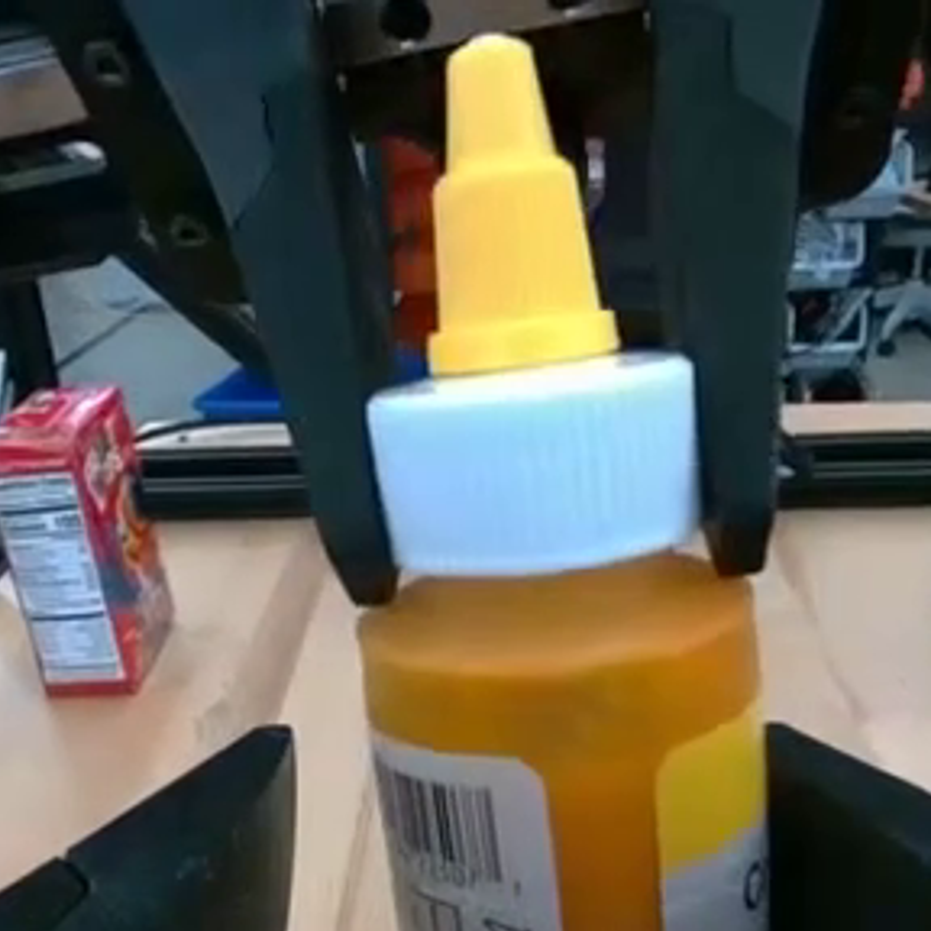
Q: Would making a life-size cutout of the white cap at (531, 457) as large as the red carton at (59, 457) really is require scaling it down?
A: no
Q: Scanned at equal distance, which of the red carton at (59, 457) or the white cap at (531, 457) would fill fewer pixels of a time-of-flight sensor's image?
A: the white cap
